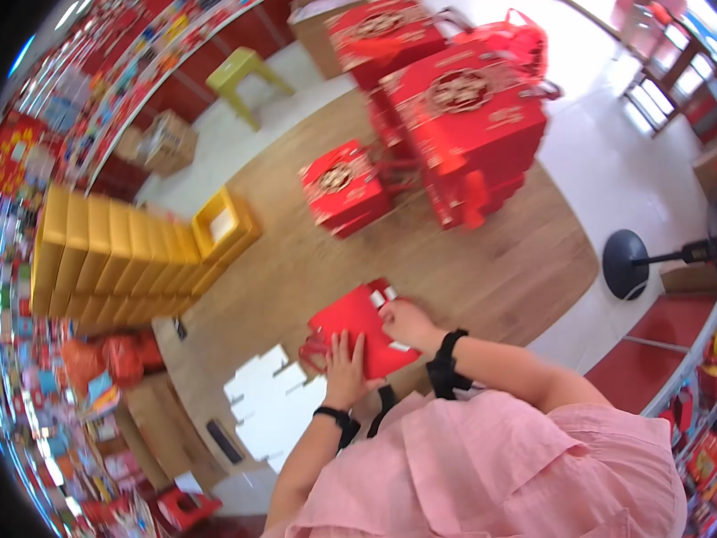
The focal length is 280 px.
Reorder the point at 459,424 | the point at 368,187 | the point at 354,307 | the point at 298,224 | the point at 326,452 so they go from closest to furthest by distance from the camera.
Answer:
the point at 459,424 → the point at 326,452 → the point at 368,187 → the point at 354,307 → the point at 298,224

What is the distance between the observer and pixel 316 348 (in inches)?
23.82

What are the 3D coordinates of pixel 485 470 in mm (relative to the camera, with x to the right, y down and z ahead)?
(100, 166, 163)

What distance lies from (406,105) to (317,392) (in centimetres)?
58.9

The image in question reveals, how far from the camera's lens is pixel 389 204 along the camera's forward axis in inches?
23.41

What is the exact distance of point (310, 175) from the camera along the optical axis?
52.4 cm

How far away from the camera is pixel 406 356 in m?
0.543

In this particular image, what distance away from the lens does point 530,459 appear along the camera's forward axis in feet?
0.471

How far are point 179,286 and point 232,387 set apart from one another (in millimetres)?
306

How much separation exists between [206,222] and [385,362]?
1.907 feet

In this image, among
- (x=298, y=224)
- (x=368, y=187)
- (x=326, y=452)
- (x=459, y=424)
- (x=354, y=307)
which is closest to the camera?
(x=459, y=424)

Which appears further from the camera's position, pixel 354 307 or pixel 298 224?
pixel 298 224

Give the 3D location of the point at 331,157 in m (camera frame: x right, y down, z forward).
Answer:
(-0.056, -0.220, 0.512)

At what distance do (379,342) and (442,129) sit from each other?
1.391 ft

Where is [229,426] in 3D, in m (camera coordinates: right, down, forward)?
(-0.391, 0.456, 0.652)

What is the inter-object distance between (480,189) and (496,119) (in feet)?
0.300

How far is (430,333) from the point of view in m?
0.404

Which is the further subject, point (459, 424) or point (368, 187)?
point (368, 187)

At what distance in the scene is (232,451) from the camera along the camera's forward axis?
0.641 metres

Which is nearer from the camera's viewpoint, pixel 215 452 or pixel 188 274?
pixel 188 274

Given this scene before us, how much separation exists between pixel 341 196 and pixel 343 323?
0.863 ft

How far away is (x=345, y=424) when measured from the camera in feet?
1.470

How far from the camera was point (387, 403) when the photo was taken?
537 millimetres
